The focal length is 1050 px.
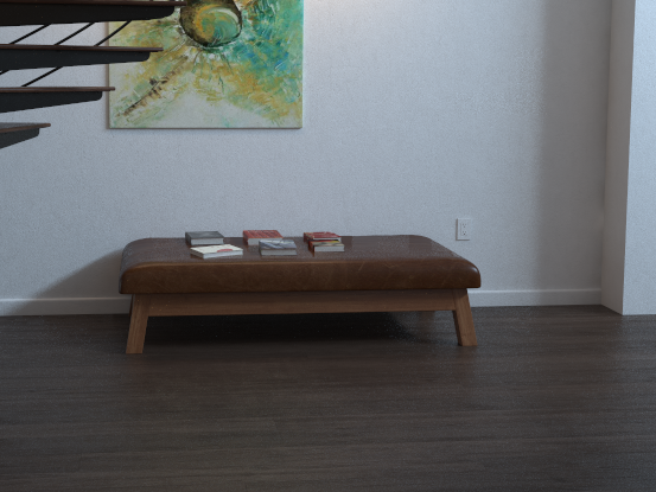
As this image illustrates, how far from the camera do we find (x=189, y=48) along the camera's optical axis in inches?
229

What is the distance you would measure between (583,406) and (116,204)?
9.20 feet

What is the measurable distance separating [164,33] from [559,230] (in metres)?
2.60

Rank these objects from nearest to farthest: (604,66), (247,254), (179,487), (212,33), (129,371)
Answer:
(179,487) < (129,371) < (247,254) < (212,33) < (604,66)

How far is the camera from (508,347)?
212 inches

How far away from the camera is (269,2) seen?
585cm

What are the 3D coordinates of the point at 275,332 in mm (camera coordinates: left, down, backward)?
(280, 459, -5619)

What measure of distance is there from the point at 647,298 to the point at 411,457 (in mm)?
2847

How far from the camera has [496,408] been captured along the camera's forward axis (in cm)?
442

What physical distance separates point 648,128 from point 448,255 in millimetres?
1506

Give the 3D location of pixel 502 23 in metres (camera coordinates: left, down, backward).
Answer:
(-1.01, -1.29, -6.10)

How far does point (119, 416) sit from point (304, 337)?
1520 mm

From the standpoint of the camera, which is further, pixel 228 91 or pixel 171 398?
pixel 228 91

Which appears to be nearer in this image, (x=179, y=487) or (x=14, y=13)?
(x=179, y=487)

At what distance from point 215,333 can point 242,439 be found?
1.63 metres

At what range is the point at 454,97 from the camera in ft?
20.1

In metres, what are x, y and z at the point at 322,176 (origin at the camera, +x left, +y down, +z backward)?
(0.04, -0.41, -6.07)

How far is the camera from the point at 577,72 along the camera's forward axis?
623cm

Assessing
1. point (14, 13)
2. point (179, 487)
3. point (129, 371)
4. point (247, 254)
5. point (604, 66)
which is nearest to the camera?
point (179, 487)

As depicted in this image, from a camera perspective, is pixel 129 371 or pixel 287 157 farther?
pixel 287 157

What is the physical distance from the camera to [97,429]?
4043mm

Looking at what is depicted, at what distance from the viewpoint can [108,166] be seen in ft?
19.2

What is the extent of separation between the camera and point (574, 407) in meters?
4.46
